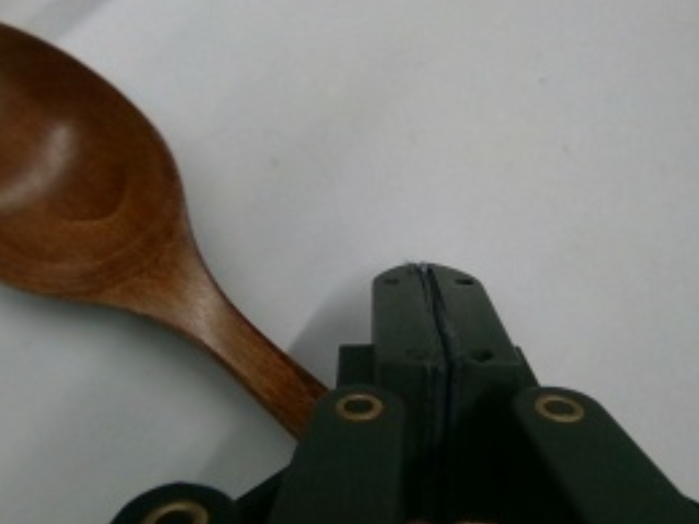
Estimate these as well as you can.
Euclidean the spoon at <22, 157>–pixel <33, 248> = 17 millimeters
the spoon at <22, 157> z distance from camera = 105 millimeters
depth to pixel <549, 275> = 128 millimeters
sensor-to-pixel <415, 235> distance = 129 millimeters
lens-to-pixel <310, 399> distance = 99 millimeters
